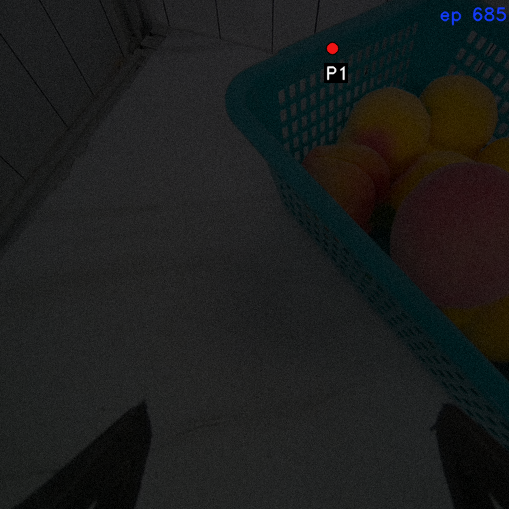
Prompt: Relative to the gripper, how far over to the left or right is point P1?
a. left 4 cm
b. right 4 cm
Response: b

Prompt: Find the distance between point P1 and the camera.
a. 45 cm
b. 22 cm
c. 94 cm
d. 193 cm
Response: b

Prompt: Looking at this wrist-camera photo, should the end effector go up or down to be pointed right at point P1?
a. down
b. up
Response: b

